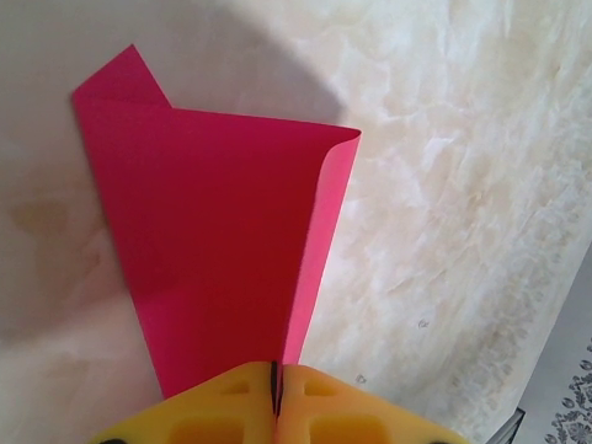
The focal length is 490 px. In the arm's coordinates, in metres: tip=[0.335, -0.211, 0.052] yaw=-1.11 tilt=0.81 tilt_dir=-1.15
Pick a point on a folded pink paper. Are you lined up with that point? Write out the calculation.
Folded pink paper: at (214, 246)
Going straight down, the gripper lands at: (187, 322)
Error right in the picture ≈ 0.007 m
Error up in the picture ≈ 0.019 m
Picture right, in the arm's axes = (cos(yaw), sin(yaw)) = (cos(-1.11), sin(-1.11)) = (0.445, -0.896)
Picture up, in the arm's axes = (-sin(yaw), cos(yaw)) = (0.896, 0.445)
Move = error right × picture right + error up × picture up = 0.007 × (0.445, -0.896) + 0.019 × (0.896, 0.445) = (0.020, 0.002) m
Goal = tip + move = (0.335, -0.211) + (0.020, 0.002) = (0.355, -0.209) m
Length of the move = √(0.020² + 0.002²) = 0.02010 m
Lined up (within 0.02 m)? 0.02010 ≥ 0.02, so no
